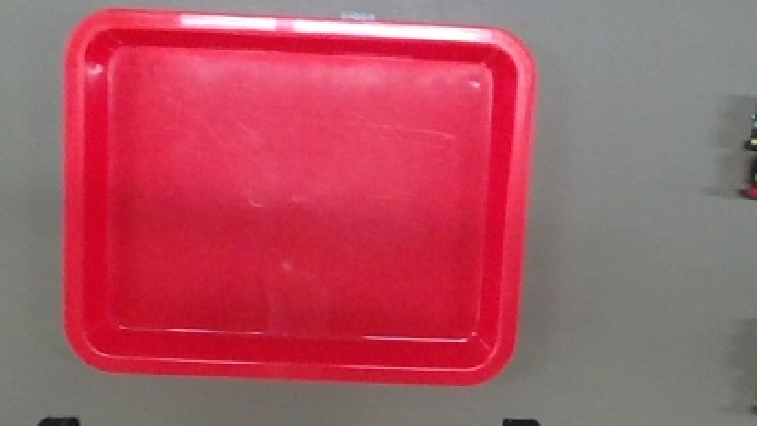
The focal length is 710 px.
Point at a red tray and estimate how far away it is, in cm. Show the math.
Pixel: (94, 195)
Edge pixels: (64, 188), (525, 209)
Size in the image = sqrt((525 - 64)**2 + (209 - 188)**2) = 461 px
Real size ~ 33.1 cm
Distance = focal length * real size / size in the image = 710 * 33.1 / 461 = 51.0 cm
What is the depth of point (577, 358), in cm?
56.2
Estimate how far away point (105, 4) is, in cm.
52.0
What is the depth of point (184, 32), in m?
0.502
